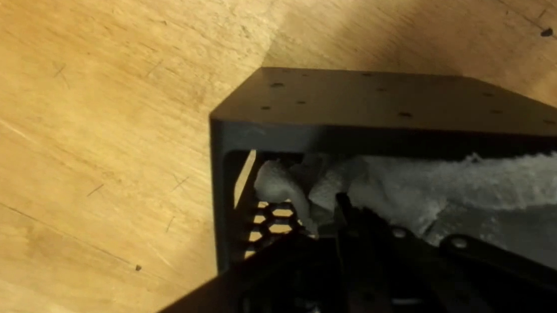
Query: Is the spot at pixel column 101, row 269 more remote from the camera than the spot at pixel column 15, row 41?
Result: yes
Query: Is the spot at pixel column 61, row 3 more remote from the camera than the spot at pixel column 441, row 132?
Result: yes
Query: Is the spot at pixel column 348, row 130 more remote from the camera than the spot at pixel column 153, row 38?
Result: no
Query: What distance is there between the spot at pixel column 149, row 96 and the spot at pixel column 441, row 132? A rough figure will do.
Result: 20 cm
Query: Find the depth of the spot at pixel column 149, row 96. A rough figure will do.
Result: 26 cm
